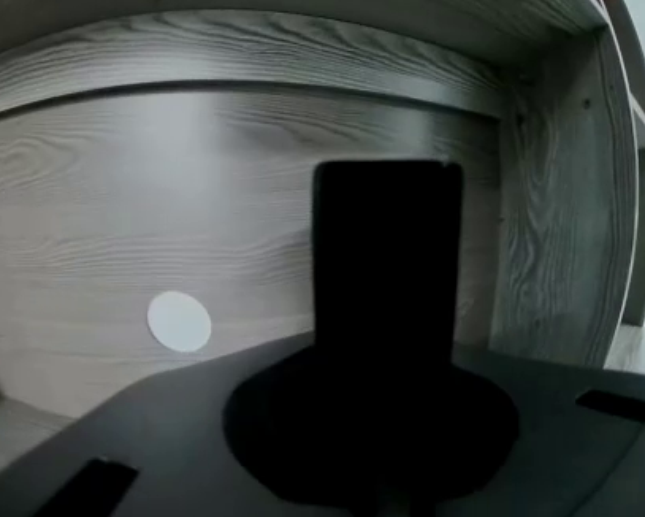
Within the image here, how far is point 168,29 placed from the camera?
99 millimetres

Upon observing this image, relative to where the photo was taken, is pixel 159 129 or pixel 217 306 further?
pixel 217 306

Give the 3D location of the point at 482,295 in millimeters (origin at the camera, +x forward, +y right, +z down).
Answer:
(216, 161, 44)

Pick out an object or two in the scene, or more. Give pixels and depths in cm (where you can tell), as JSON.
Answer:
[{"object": "back panel", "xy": [92, 221]}, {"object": "white round sticker", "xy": [181, 322], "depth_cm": 15.9}]

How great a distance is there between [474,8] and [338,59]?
10.5 centimetres

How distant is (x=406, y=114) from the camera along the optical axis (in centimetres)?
15.0

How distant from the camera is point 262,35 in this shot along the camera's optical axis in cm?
11.3

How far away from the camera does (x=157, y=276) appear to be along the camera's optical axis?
149mm

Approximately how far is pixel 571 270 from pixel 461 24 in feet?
0.713

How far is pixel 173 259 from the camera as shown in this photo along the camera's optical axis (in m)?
0.148

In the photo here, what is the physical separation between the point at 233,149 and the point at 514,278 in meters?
0.267

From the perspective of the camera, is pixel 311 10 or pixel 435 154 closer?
pixel 311 10

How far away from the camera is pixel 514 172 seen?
0.175 metres

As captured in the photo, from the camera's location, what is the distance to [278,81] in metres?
0.126

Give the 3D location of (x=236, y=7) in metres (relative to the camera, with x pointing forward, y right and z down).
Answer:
(0.101, -0.063, -0.156)

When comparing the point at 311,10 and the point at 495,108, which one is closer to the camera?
the point at 311,10

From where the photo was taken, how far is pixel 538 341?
0.565 feet

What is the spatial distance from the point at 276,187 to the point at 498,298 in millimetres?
244
